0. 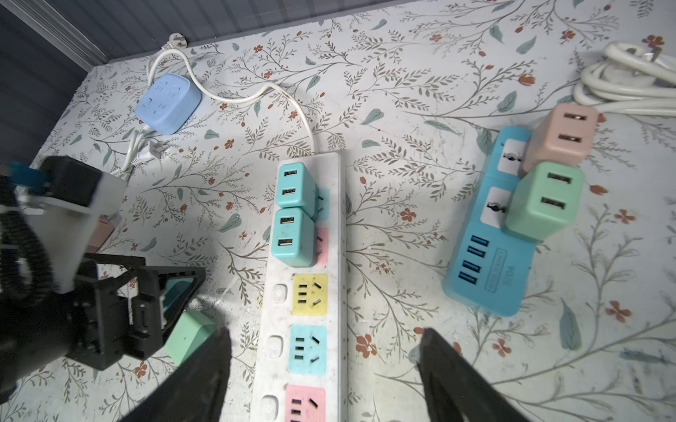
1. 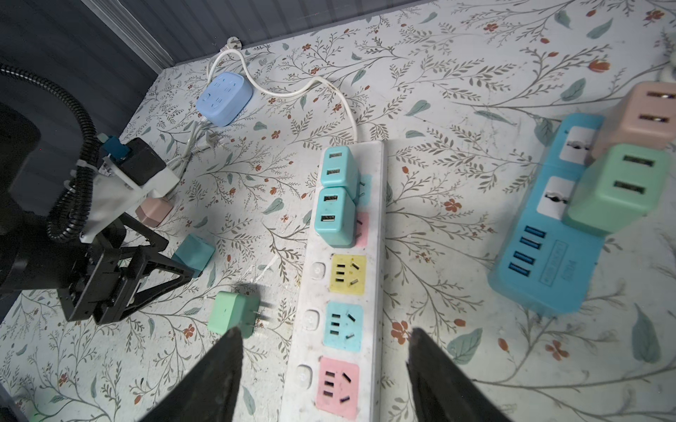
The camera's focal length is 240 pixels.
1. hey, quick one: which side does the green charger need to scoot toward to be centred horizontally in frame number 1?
right
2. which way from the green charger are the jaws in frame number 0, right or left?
left
